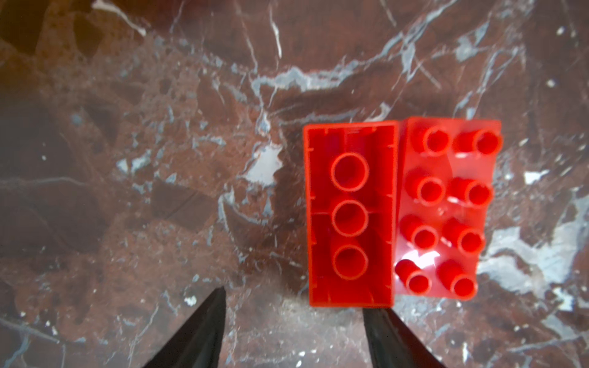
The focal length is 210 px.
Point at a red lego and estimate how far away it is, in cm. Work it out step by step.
Location: (350, 152)
Endpoints: (306, 214), (395, 214)
Apparent size = 395 - 306 = 89 px
True size ~ 3.1 cm
Distance = focal length * true size / apparent size = 210 * 3.1 / 89 = 7.3 cm
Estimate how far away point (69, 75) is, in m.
0.098
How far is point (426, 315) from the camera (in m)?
0.102
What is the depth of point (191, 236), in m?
0.104
